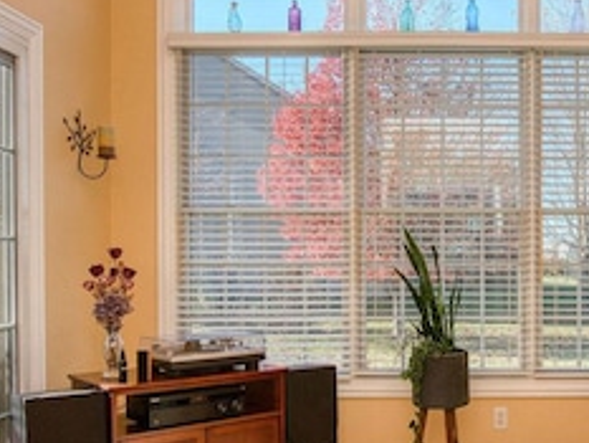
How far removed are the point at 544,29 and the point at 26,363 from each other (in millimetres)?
3045

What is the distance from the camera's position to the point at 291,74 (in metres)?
4.25

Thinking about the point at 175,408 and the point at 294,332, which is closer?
the point at 175,408

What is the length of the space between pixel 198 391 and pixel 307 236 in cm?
105

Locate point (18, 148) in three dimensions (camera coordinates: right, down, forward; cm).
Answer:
(-117, -31, 375)

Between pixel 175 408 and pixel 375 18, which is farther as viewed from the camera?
pixel 375 18

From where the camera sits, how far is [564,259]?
388 centimetres

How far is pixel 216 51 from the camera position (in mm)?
4339

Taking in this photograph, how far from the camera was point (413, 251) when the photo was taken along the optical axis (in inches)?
149

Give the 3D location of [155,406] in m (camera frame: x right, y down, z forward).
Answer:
(-0.58, 0.82, 3.49)

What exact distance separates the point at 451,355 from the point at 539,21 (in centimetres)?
188

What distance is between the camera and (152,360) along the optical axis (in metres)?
3.54

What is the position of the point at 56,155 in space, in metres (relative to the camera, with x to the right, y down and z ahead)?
(-1.05, -0.29, 3.88)

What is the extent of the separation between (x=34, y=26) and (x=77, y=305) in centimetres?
130

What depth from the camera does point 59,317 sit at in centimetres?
385

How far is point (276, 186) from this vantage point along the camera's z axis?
4.24 m

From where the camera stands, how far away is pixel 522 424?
3.87 m

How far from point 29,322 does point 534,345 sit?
245cm

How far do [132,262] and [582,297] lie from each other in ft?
7.96

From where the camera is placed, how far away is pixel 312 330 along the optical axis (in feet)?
13.7
